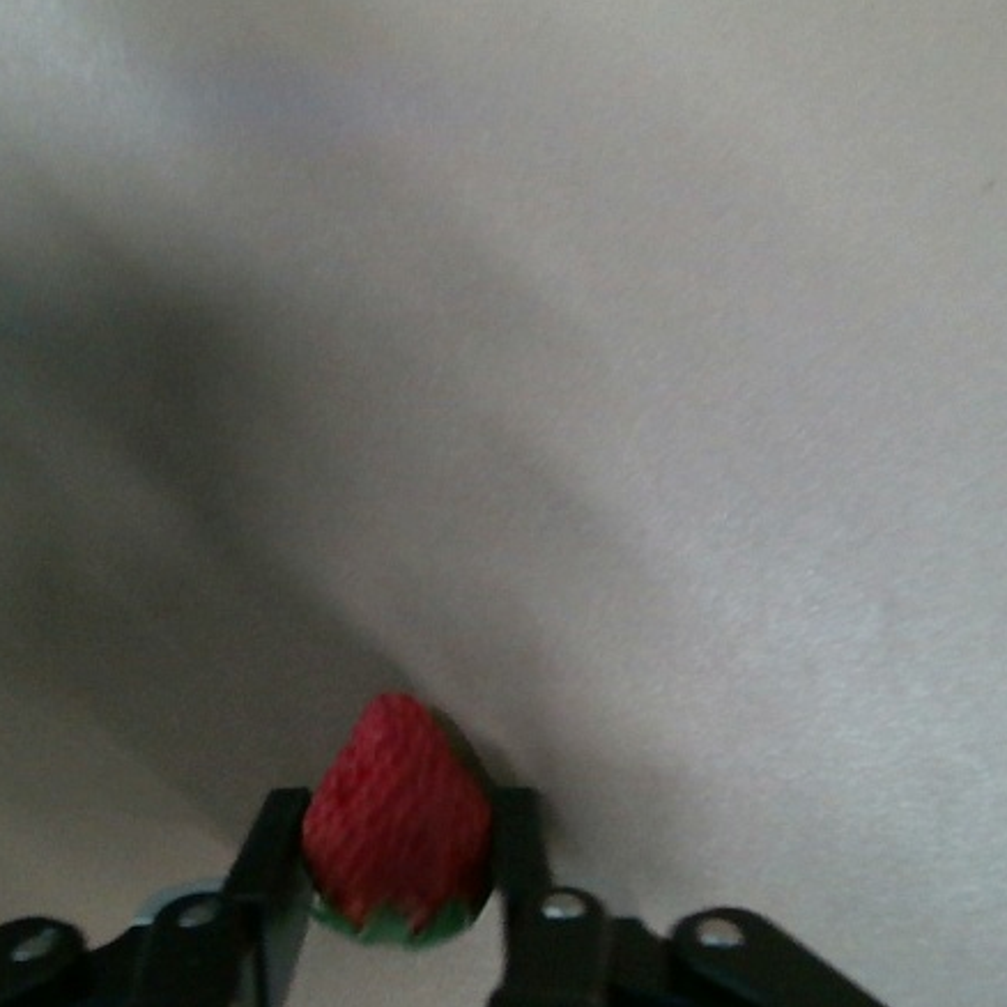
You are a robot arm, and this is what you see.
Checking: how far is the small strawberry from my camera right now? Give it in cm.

roughly 13.2 centimetres

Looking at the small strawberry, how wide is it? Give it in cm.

roughly 2.9 centimetres

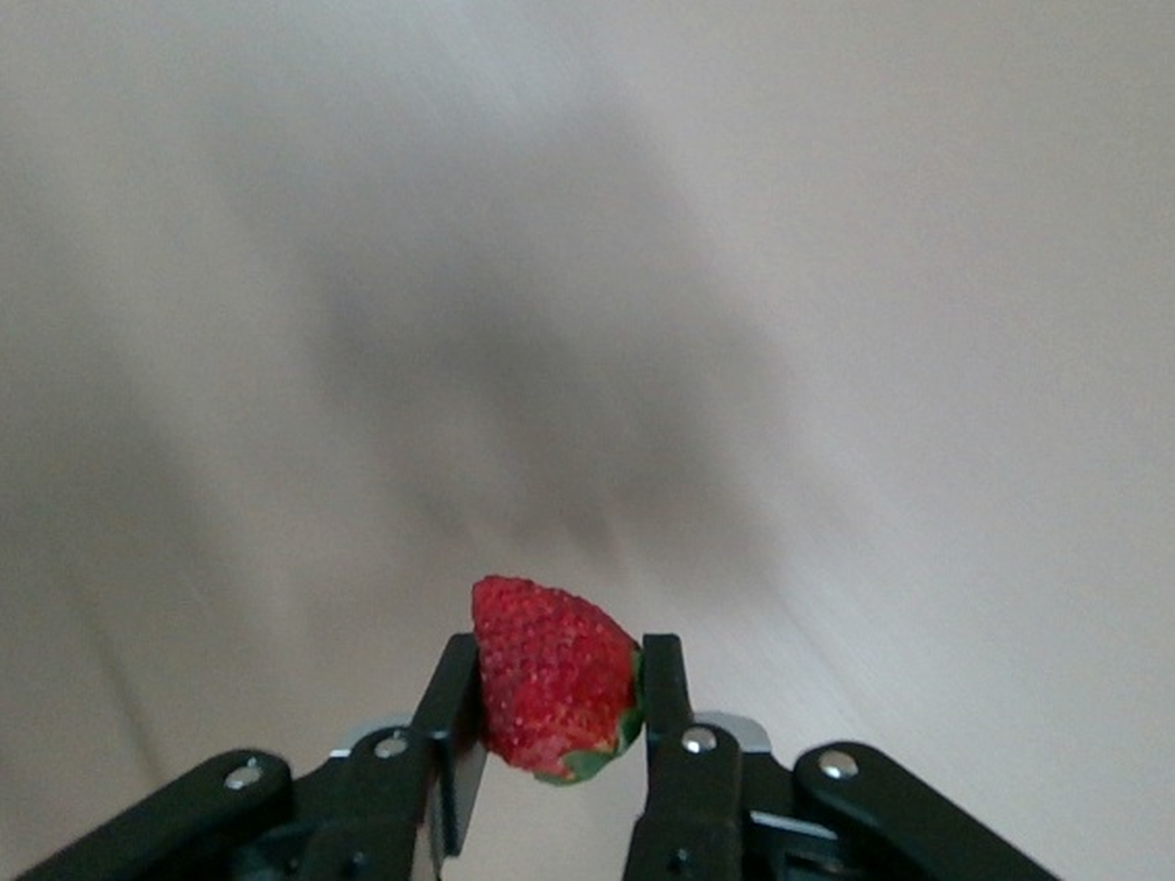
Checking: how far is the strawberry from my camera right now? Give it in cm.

roughly 13.7 centimetres

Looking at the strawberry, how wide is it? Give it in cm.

roughly 2.7 centimetres

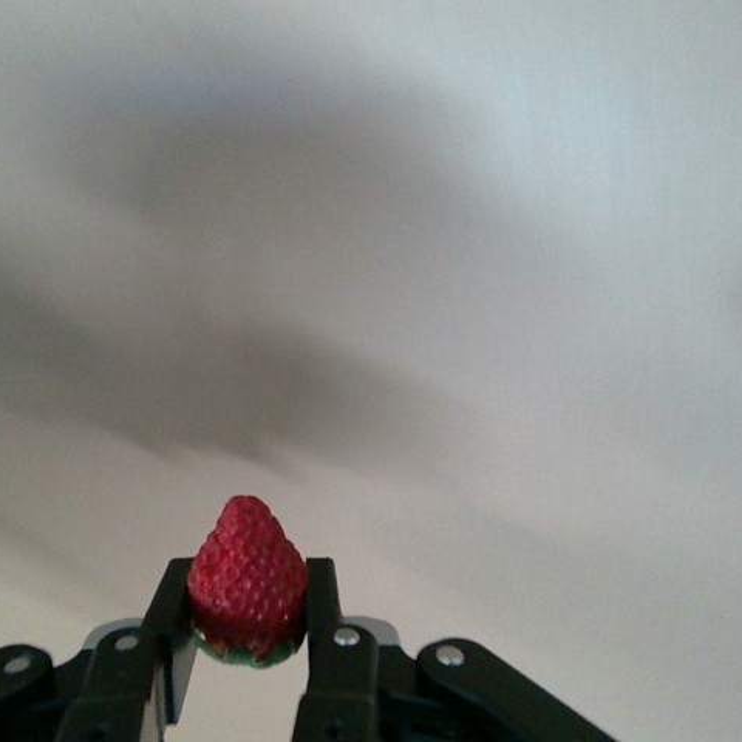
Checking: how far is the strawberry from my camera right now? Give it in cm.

roughly 13.3 centimetres

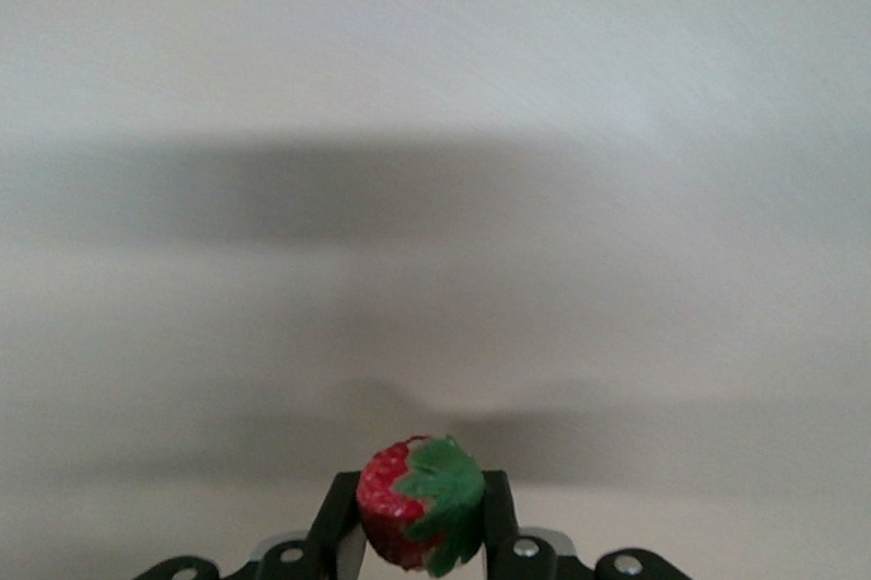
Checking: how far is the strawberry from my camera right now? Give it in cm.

roughly 13.7 centimetres

